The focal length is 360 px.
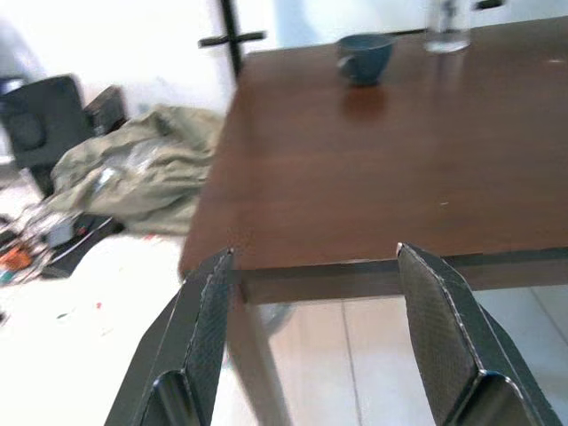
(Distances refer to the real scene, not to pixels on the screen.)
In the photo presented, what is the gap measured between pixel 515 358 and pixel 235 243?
29.9 centimetres

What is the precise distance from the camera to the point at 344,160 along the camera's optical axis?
446mm

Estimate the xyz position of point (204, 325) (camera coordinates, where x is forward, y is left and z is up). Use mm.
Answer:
(81, 19, -25)

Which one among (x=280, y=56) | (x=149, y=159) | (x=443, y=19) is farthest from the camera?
(x=149, y=159)

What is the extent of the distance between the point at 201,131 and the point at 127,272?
490mm

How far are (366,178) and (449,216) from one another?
100mm

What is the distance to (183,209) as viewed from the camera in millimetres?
990

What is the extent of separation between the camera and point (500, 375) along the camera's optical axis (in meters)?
0.065

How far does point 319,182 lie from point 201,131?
0.829 metres

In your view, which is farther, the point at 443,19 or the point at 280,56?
the point at 280,56

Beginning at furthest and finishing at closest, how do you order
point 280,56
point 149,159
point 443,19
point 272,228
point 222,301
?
point 149,159 > point 280,56 > point 443,19 > point 272,228 > point 222,301

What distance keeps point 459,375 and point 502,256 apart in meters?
0.286

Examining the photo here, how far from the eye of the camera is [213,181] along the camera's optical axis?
1.441ft

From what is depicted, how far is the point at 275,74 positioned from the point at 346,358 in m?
0.721

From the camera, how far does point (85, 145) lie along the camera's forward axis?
1.125 meters

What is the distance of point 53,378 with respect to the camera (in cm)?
102.0

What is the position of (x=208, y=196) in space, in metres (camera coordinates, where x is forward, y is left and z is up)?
(0.415, 0.091, 0.018)

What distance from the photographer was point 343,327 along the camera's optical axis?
3.345ft

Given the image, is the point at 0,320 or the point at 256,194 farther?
the point at 0,320

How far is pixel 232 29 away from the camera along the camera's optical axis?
1.403 meters

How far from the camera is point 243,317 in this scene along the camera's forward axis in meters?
0.395

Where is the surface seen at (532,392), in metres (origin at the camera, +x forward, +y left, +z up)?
(0.063, -0.043, -0.032)

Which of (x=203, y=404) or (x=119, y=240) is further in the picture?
(x=119, y=240)
